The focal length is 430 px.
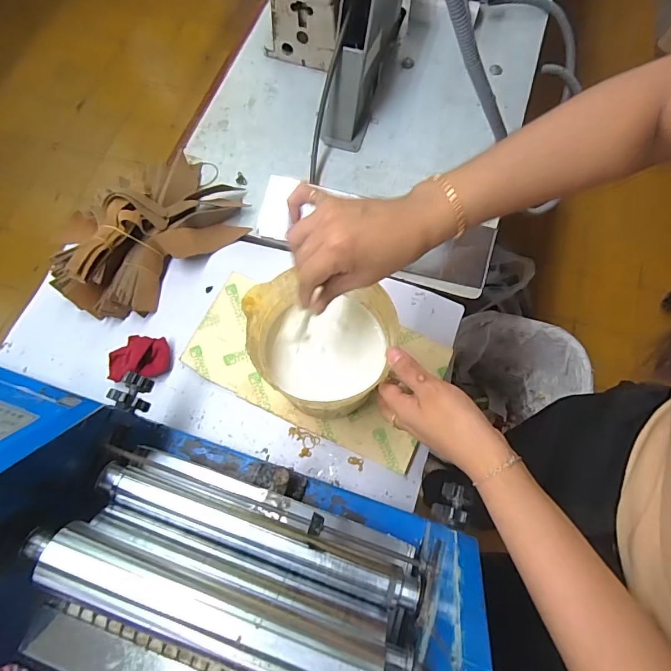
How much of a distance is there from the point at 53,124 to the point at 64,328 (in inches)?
61.94

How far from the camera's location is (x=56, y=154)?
171.4 centimetres

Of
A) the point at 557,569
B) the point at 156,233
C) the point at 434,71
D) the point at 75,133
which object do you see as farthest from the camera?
the point at 75,133

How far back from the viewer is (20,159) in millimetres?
1646

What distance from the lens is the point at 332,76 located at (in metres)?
0.622

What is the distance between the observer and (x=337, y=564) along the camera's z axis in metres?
0.383

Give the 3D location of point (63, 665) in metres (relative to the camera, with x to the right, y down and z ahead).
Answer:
(-0.237, 0.288, 0.375)

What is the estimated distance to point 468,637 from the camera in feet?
0.894

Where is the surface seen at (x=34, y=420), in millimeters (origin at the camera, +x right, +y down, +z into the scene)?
(-265, 75, 378)

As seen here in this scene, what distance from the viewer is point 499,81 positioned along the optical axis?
2.399ft

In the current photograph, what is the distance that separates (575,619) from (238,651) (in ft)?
0.731

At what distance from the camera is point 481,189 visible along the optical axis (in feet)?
1.074

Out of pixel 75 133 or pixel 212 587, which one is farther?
pixel 75 133

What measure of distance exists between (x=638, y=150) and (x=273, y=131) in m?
0.537

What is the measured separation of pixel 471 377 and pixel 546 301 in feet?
1.739

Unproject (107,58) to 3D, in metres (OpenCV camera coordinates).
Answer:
(-0.951, -1.159, 1.796)

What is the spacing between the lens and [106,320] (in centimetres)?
58.2

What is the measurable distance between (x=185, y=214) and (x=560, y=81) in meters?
0.725

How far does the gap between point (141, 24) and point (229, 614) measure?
2.355 meters

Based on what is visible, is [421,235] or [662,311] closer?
[421,235]

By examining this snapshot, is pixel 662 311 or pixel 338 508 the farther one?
pixel 662 311

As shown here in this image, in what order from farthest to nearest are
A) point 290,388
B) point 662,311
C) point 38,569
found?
point 662,311, point 290,388, point 38,569

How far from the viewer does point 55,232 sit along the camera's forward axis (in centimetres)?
157.5
